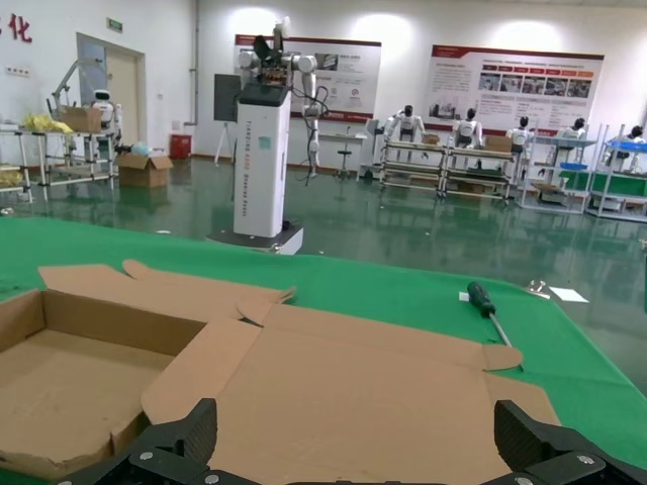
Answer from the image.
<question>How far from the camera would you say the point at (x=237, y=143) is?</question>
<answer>Approximately 246.5 centimetres.</answer>
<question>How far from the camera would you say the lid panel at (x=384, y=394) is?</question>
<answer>Approximately 34.5 centimetres.</answer>
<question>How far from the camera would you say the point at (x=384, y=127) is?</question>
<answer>Approximately 628.0 centimetres.</answer>
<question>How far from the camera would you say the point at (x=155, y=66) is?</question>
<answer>Approximately 635.3 centimetres.</answer>
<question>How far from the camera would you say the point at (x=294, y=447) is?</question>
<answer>Approximately 28.6 centimetres.</answer>
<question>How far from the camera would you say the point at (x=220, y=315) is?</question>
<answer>Approximately 41.3 centimetres.</answer>
